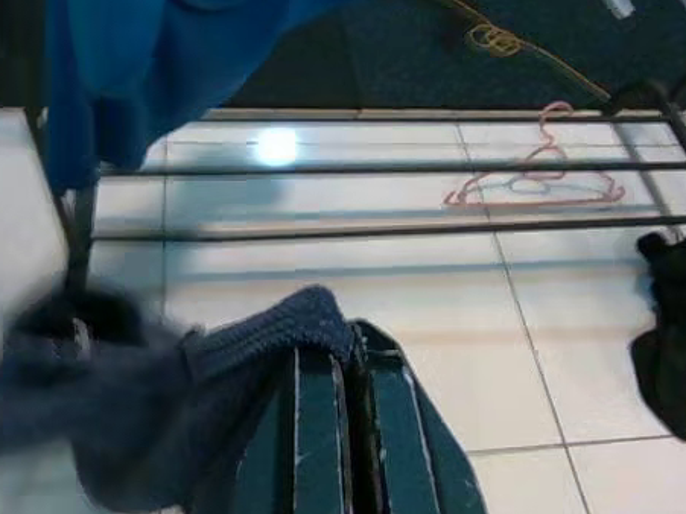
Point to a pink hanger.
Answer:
(537, 177)

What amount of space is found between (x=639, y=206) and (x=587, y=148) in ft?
0.466

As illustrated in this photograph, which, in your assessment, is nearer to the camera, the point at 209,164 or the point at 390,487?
the point at 390,487

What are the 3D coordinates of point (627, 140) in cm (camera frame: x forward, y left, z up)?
(122.1, -54.9, 22.6)

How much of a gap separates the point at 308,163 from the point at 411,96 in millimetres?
271

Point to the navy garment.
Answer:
(113, 387)

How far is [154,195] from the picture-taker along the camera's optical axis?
3.101 ft

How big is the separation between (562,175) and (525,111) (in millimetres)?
154

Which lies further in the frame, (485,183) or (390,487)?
(485,183)

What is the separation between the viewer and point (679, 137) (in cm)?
107.6

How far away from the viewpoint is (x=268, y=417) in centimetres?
8.3

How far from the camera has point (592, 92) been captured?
126.6 cm

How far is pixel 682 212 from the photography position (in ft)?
3.762

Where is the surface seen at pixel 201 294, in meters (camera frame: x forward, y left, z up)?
(0.876, 0.202, -0.053)

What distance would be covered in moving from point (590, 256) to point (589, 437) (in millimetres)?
311

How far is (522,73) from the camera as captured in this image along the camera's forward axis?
1.254 metres

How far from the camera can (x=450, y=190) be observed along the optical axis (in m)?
1.066

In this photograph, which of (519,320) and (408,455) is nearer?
(408,455)

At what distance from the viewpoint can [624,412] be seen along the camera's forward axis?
0.910 meters
